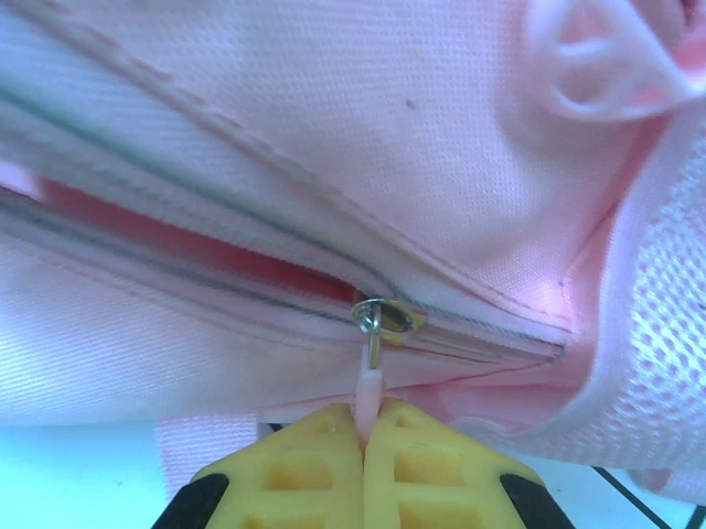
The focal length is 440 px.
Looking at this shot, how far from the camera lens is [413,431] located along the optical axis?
3.02 inches

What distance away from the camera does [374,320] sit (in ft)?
0.302

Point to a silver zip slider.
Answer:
[382,317]

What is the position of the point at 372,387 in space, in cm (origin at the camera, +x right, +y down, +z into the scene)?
(0.4, 2.3, 8.6)

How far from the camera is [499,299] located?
0.326 ft

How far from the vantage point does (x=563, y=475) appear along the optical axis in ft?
0.568

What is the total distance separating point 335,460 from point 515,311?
0.055 m

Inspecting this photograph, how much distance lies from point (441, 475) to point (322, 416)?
0.024 metres

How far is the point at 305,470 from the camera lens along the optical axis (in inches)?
2.78

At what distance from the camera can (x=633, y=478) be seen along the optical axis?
17.7 cm

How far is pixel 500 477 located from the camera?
61 millimetres

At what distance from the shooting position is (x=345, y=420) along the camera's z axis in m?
0.082

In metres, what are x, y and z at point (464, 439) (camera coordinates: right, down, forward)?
(0.019, 0.029, 0.073)
